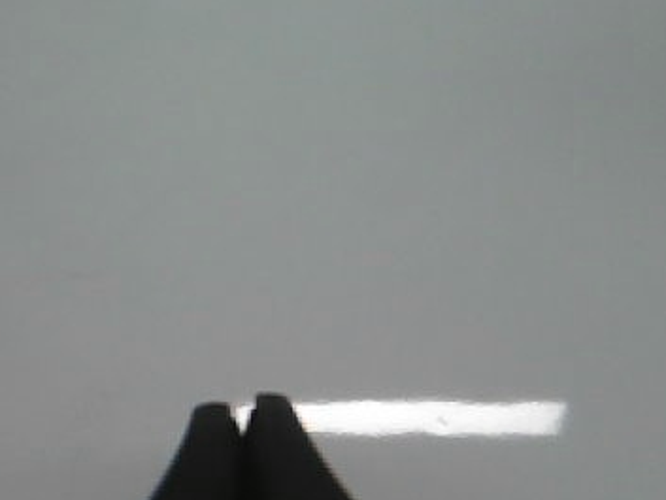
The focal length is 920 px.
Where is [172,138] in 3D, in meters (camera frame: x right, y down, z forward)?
(-0.049, -0.034, 0.276)

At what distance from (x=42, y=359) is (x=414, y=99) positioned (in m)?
0.134

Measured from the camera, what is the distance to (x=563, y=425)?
0.862 feet

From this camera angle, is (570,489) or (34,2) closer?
(570,489)

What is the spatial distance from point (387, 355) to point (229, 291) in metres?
0.049

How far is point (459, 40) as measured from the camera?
0.279 metres

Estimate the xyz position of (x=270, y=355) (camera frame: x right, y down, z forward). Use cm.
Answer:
(-1.8, 3.0, 26.6)

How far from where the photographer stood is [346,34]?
0.918ft

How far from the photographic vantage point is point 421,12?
0.920 ft

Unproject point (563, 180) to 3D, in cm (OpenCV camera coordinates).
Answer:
(6.6, -2.0, 27.2)

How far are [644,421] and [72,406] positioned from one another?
159mm

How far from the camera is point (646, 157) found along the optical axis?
0.895 ft

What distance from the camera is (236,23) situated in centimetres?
28.1

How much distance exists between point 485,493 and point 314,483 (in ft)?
0.585

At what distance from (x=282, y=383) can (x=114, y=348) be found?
0.050 metres

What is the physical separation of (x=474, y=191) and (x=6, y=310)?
0.466ft

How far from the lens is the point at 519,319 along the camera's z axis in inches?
10.51

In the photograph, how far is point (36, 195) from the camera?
0.897ft

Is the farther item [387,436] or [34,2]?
[34,2]

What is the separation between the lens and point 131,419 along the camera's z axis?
0.264 m
